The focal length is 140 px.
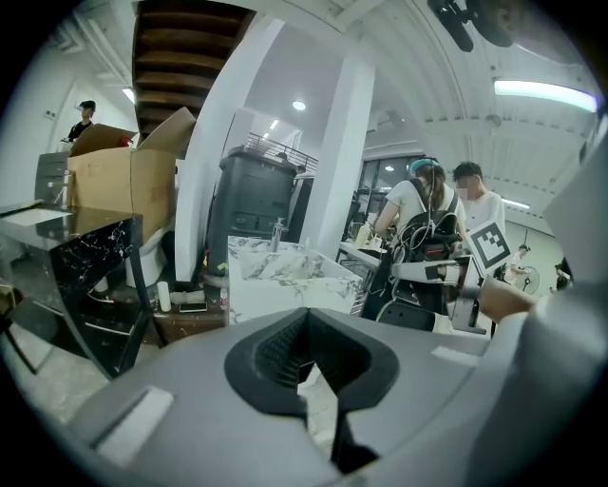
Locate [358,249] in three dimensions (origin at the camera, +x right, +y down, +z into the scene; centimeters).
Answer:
(48.1, 7.1, 123.1)

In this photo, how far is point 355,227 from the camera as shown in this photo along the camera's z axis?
1.602 metres

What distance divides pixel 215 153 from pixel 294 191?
814mm

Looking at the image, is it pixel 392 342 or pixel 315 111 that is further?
pixel 315 111

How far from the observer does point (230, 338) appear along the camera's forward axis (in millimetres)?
63

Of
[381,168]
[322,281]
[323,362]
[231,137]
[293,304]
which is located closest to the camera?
[323,362]

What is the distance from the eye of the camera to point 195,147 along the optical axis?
59.4 cm

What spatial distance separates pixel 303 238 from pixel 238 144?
1542mm

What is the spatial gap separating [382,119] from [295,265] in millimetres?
6272

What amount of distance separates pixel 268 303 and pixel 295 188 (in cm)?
124.9

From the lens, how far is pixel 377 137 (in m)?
4.523

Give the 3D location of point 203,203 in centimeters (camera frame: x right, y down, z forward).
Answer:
(-83.0, -31.9, 102.0)

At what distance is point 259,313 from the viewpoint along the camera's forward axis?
331 mm

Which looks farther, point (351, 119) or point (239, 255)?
point (351, 119)

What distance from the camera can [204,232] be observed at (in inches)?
51.33

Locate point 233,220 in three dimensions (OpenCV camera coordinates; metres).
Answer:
(-0.469, -0.142, 0.881)

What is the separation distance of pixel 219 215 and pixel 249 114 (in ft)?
5.294

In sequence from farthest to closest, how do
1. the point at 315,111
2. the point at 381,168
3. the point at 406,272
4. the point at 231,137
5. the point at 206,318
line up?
the point at 381,168 → the point at 315,111 → the point at 231,137 → the point at 206,318 → the point at 406,272

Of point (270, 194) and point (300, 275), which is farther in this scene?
point (270, 194)

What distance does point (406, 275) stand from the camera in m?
0.198

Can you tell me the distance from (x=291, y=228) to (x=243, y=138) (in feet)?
4.495

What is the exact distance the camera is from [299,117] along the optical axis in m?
4.142

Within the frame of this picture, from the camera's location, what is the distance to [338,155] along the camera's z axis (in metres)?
0.811
